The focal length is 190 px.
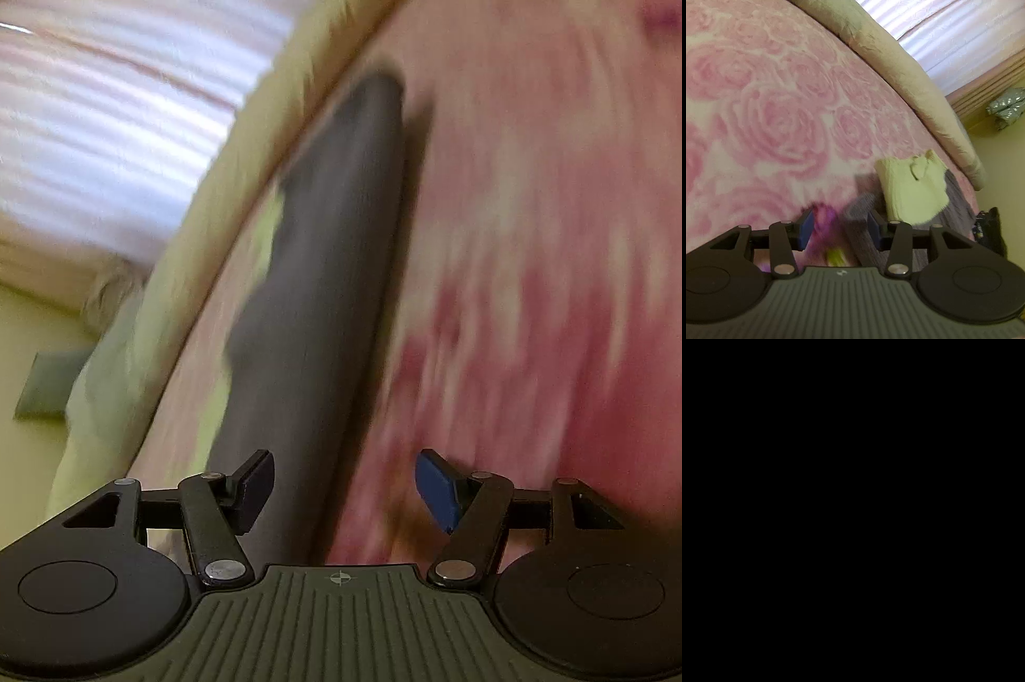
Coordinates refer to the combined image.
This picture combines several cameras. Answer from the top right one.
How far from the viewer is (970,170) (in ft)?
3.248

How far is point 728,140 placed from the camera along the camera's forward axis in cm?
14.2

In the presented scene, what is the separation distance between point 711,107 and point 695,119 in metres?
0.022

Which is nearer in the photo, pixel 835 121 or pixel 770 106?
pixel 770 106

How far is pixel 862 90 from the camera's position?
443 millimetres

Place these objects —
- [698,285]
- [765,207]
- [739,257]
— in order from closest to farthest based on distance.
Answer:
[698,285]
[739,257]
[765,207]

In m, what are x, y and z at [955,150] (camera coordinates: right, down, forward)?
(0.495, -0.094, 0.869)

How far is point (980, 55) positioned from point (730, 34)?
2209 mm

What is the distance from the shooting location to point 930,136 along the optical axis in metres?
0.766

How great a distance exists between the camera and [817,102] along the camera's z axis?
0.895 feet

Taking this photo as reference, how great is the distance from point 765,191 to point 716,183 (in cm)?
4.3

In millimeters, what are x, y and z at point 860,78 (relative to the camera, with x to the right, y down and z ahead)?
(16, -242, 478)

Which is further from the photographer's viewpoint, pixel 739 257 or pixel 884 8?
pixel 884 8

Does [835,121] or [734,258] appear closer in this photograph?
[734,258]

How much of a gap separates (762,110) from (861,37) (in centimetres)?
51.1

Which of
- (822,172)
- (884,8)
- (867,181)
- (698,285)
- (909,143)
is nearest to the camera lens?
(698,285)

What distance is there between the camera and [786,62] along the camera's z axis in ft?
0.854

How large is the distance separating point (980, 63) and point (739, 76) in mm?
2247

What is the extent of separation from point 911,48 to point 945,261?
6.485ft

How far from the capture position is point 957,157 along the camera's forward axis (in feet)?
2.975

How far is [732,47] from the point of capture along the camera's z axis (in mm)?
184

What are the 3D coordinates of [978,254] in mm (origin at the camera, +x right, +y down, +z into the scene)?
(51, 35, 63)

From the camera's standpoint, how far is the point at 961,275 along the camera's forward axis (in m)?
0.054
